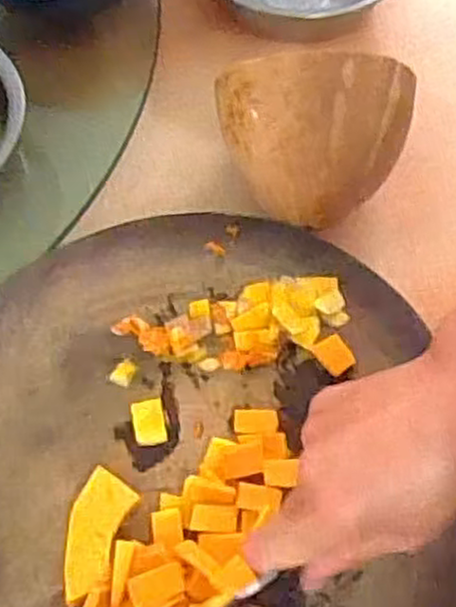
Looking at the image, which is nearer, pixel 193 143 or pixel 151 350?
pixel 151 350

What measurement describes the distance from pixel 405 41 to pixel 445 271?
0.228 meters

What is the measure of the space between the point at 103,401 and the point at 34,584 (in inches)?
4.19

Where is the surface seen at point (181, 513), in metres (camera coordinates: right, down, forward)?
(-0.025, 0.118, 0.441)

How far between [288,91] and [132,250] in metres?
0.153

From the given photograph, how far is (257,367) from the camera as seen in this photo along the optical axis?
0.486m

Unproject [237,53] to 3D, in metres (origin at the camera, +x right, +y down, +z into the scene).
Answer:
(0.008, -0.227, 0.657)

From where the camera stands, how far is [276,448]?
1.508ft

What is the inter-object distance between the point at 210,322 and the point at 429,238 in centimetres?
19.8

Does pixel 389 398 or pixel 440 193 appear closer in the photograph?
pixel 389 398

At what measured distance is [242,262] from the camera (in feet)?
1.702

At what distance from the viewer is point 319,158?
48.3cm

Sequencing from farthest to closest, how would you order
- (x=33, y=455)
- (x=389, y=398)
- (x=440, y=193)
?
1. (x=440, y=193)
2. (x=33, y=455)
3. (x=389, y=398)

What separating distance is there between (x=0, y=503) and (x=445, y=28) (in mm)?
551

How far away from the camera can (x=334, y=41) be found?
2.119ft

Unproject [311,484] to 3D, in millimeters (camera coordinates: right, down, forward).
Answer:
(37, 77, 326)

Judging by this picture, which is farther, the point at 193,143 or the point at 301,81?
the point at 193,143

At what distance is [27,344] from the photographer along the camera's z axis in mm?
498

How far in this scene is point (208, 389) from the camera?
0.485 meters

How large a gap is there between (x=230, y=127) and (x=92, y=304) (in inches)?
5.99

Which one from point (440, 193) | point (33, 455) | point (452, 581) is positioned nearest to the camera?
point (452, 581)

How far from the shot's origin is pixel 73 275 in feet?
1.678

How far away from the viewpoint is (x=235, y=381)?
1.590 feet
